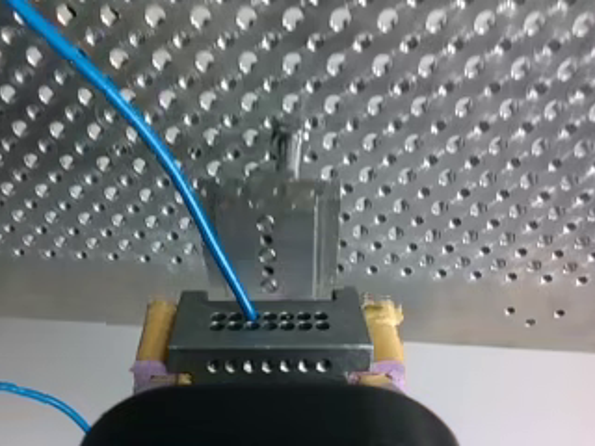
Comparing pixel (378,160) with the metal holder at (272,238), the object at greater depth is pixel (378,160).
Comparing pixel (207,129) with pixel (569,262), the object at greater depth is pixel (569,262).
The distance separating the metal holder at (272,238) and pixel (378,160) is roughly 13 cm.
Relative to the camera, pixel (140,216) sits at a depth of 32 cm.
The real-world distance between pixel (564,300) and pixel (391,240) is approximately 12 cm.
